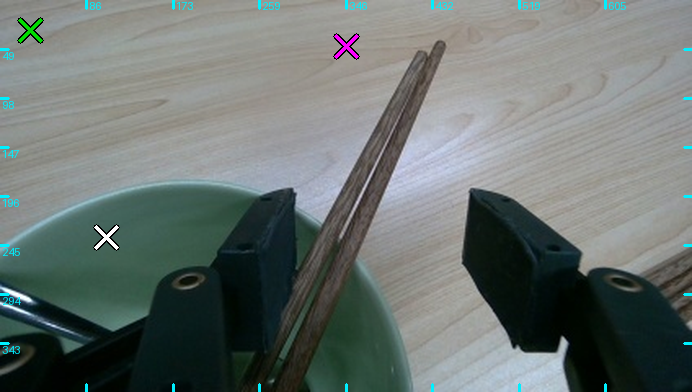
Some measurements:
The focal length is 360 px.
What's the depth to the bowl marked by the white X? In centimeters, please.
about 10.3 centimetres

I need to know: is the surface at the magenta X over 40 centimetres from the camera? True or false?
false

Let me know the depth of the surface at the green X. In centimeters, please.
about 19.3 centimetres

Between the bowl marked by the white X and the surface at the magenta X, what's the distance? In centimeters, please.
about 17.6 centimetres

